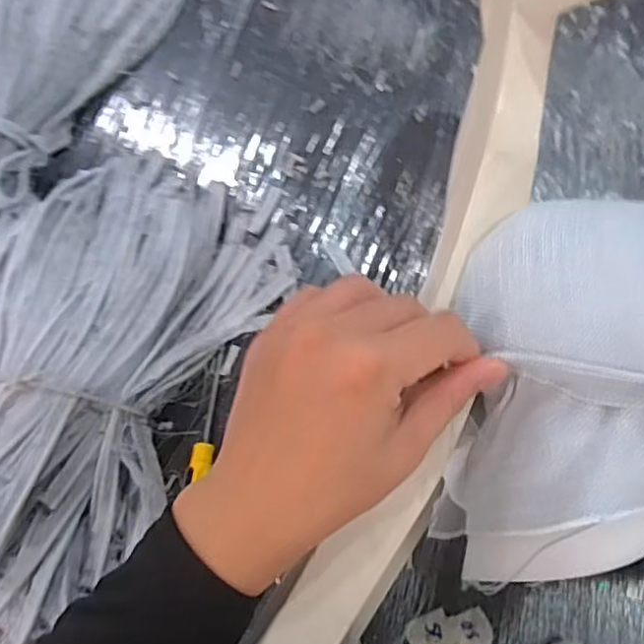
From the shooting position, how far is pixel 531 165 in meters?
0.39

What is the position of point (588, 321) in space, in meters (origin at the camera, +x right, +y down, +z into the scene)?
(0.128, 0.001, 0.301)

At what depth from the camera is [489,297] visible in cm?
33.8

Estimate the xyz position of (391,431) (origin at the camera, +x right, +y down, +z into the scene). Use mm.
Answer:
(33, 51, 289)

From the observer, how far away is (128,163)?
0.93 metres

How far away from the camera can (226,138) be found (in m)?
0.98

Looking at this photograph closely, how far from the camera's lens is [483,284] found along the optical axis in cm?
34.6

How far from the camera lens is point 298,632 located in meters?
0.32

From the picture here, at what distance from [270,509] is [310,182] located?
27.84 inches

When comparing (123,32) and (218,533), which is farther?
(123,32)

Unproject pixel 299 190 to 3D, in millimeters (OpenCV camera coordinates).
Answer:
(-25, -175, 928)

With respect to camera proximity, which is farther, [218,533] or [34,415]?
[34,415]

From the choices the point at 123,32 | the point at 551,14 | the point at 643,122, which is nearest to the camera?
the point at 551,14

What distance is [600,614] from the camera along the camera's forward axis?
0.69m

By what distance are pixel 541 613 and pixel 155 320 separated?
559 mm

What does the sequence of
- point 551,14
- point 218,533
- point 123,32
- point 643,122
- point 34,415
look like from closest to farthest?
1. point 218,533
2. point 551,14
3. point 34,415
4. point 643,122
5. point 123,32

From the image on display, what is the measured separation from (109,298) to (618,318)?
0.60 m

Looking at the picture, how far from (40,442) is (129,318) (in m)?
0.17

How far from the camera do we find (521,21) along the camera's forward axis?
41.2 centimetres

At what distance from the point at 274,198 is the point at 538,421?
2.167 ft

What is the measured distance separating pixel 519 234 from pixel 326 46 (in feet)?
2.48

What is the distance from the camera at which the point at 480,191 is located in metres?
0.38
